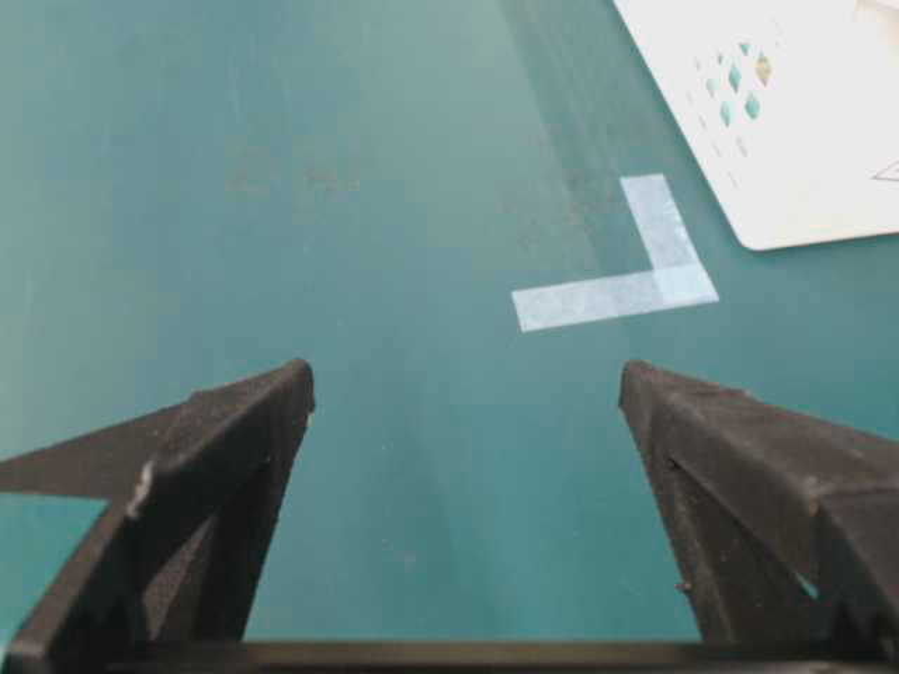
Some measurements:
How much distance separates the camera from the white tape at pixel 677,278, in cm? 33.1 centimetres
